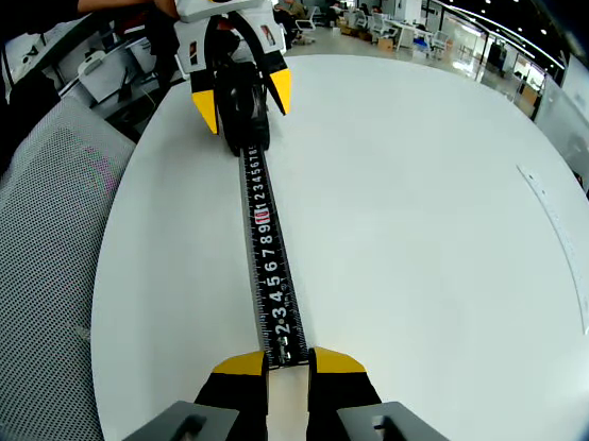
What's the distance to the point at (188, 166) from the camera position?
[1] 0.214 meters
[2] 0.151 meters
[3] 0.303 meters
1
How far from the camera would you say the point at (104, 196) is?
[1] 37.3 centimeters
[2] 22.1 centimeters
2
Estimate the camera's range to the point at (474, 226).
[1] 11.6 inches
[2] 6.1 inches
2
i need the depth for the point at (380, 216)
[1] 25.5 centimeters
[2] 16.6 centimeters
2
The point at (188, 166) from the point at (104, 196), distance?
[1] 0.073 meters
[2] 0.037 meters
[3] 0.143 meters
3
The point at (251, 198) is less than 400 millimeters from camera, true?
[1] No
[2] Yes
2
